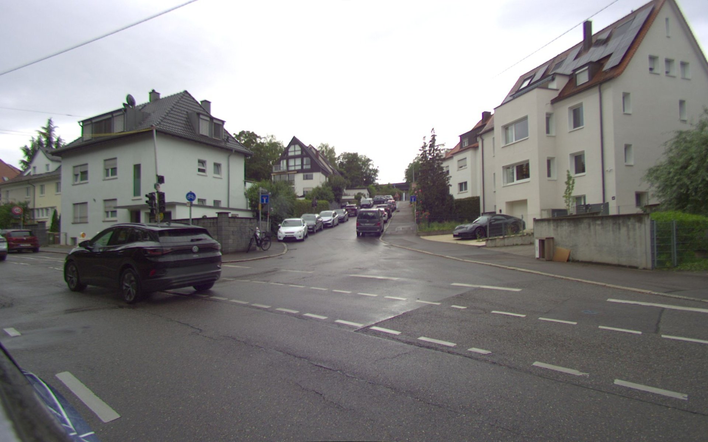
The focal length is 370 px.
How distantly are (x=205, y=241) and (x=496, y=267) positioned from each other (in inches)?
329

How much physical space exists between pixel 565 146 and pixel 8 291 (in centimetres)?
2826

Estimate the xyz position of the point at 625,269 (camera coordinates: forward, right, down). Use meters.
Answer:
(10.38, 7.82, 1.36)

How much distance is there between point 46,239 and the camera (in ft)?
92.9

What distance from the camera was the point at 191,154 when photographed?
87.7ft

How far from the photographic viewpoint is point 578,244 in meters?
12.3

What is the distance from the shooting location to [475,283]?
27.9ft

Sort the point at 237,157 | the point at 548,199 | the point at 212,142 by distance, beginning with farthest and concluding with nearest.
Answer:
the point at 237,157 → the point at 212,142 → the point at 548,199

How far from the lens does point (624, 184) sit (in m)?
21.3

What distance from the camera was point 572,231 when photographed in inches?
493

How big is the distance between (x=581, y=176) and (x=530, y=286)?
63.1ft

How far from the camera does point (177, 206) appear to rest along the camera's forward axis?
21947 millimetres

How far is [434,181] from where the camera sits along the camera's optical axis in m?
31.8

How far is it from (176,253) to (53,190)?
157 ft

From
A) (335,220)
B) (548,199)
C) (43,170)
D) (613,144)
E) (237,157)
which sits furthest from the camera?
(43,170)

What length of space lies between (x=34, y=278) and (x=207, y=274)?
8.31 meters

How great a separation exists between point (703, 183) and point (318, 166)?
60.1 meters

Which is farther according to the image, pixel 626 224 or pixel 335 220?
pixel 335 220

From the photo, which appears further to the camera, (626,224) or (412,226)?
(412,226)

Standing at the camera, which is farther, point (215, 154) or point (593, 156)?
point (215, 154)

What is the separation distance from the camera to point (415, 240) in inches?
955

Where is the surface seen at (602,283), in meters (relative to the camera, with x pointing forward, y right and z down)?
(8.12, 5.60, 1.36)

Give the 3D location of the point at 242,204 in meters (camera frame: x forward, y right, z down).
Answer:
(31.02, -8.94, -1.26)
